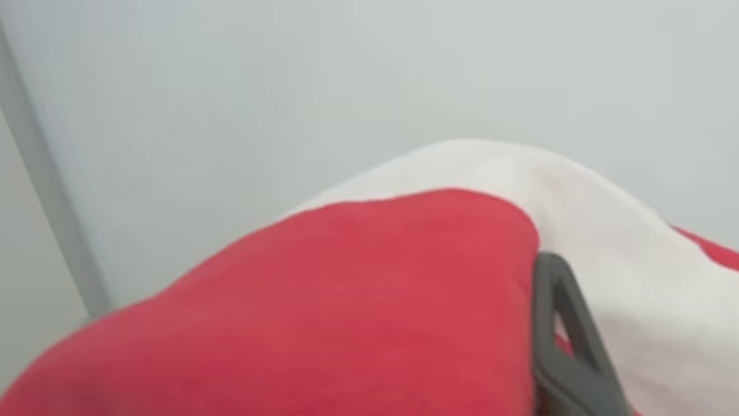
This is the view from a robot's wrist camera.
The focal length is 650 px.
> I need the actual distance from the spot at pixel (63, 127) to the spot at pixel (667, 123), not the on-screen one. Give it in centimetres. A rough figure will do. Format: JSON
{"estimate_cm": 65}
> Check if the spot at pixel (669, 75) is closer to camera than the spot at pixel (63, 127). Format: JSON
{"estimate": true}
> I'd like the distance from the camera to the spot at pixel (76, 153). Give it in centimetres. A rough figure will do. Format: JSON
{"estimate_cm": 81}
